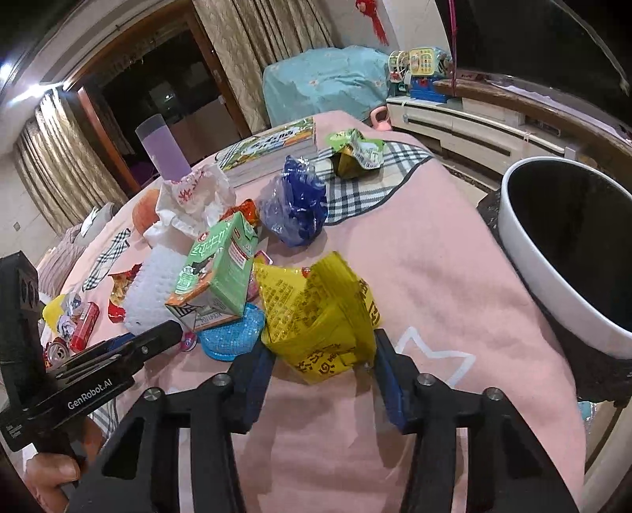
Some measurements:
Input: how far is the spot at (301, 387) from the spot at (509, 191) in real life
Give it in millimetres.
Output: 199 millimeters.
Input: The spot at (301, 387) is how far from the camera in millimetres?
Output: 121 millimeters.
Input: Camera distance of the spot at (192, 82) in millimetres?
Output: 2294 millimeters.
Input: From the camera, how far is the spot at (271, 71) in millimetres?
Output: 1524 millimeters.
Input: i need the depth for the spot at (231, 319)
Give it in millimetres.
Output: 144 millimeters.
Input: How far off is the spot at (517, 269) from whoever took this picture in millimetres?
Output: 113 millimeters.
